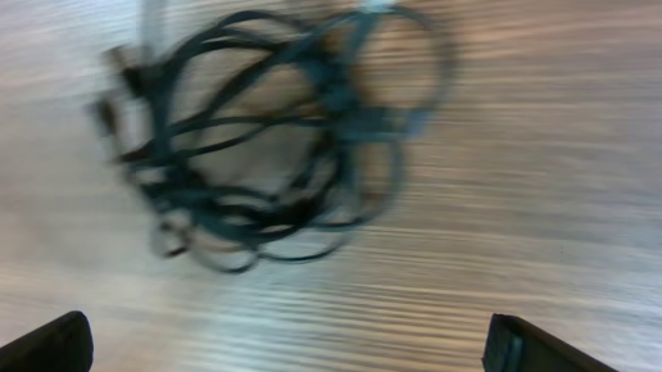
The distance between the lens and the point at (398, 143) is 20.6 centimetres.
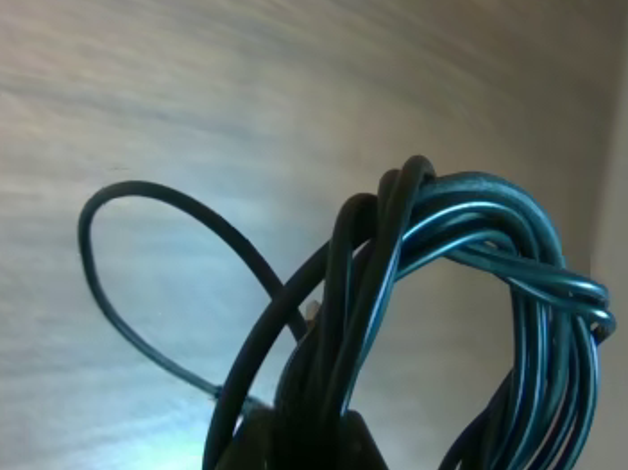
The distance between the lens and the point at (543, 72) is 58.4 centimetres.
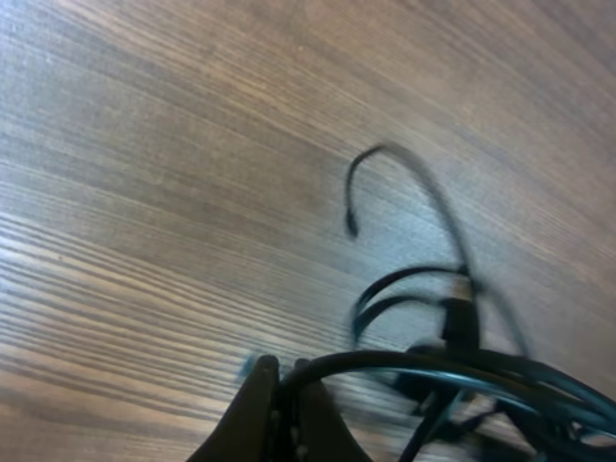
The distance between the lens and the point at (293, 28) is 25.7 centimetres.
